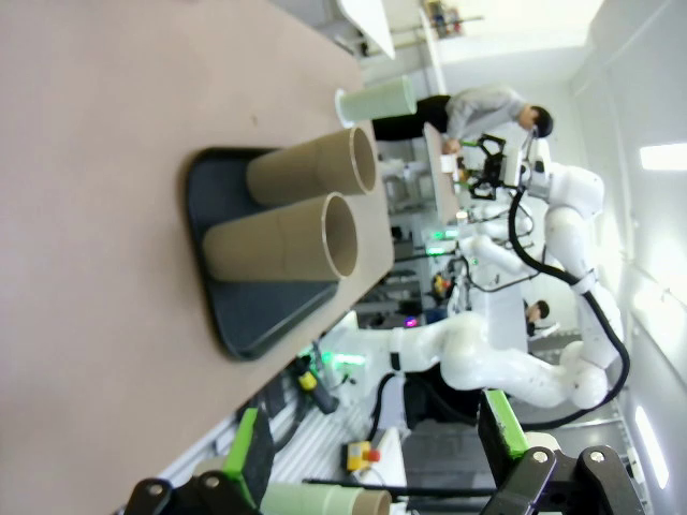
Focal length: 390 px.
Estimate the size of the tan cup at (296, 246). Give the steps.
Real span ≈ 16.8 cm
Edges: (208, 270), (355, 231)
Apparent span = √((355 - 208)² + (270 - 231)²) = 152 px
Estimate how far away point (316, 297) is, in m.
0.651
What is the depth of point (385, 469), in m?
1.096
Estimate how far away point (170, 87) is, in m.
0.380
